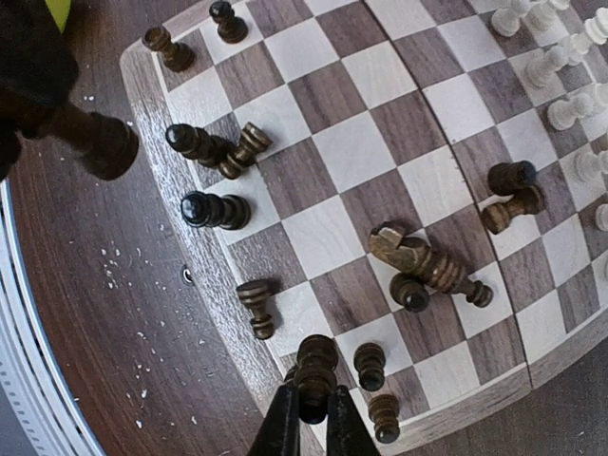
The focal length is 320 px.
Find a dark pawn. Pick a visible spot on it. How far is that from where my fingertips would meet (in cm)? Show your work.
Where the fingertips would meet: pixel (313, 398), depth ≈ 9.2 cm
Dark pawn: pixel (229, 213), depth ≈ 13.4 cm
Ahead = object depth - fingertip depth = 13.4 - 9.2 = 4.2 cm
Right of the fingertips ≈ -3.5 cm
Down from the fingertips ≈ -6.0 cm
Straight-line distance = √(ahead² + right² + down²) = √(4.2² + (-3.5)² + (-6.0)²) = 8.1 cm
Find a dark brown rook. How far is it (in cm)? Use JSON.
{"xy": [528, 199], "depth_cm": 12.4}
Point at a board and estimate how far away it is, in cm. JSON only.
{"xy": [389, 104], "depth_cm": 14.4}
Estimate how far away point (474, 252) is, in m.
0.140
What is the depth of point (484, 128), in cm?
13.9
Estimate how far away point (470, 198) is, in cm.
14.0
